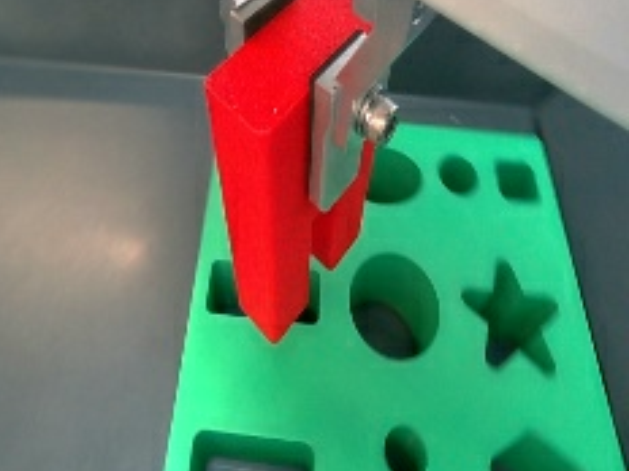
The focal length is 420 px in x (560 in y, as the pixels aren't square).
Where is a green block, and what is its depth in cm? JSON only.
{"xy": [435, 410], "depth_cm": 22.4}
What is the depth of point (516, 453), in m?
0.237
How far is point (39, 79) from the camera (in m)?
0.400
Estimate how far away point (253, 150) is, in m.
0.119
